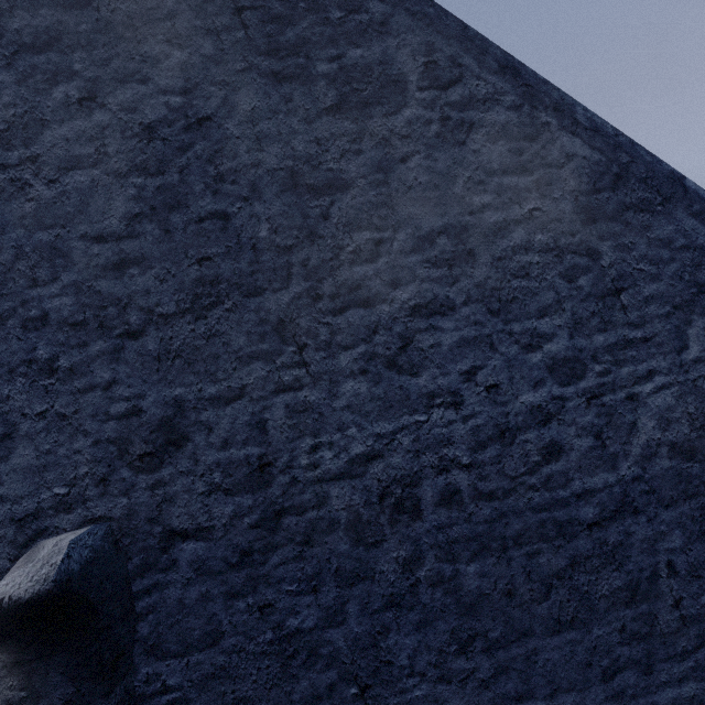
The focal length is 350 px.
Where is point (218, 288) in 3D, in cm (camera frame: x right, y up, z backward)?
(-72, 35, -190)

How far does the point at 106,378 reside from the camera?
6.00 ft

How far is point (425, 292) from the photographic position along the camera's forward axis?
1994 millimetres

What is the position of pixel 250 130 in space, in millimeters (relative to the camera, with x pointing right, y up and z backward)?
(-561, 1221, -1939)

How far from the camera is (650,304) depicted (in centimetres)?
211

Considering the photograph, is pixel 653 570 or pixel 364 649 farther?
pixel 653 570

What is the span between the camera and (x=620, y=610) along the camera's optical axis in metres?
2.05

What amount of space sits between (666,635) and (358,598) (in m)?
1.85

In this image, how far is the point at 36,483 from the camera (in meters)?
1.78

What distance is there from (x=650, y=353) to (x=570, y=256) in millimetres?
755

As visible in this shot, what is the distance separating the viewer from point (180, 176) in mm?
1897

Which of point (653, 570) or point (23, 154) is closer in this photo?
point (23, 154)

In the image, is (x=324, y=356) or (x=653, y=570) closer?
(x=324, y=356)

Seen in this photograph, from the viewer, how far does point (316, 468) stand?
6.28 feet

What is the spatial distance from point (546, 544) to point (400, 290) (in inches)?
66.2

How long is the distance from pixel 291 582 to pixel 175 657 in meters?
0.69

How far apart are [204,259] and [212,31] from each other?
4.16 feet

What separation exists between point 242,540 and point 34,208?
2.05m

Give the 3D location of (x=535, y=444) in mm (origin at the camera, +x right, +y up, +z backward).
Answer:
(1056, -530, -2029)

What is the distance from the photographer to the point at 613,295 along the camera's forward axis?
209cm

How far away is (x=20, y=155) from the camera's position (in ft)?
6.01
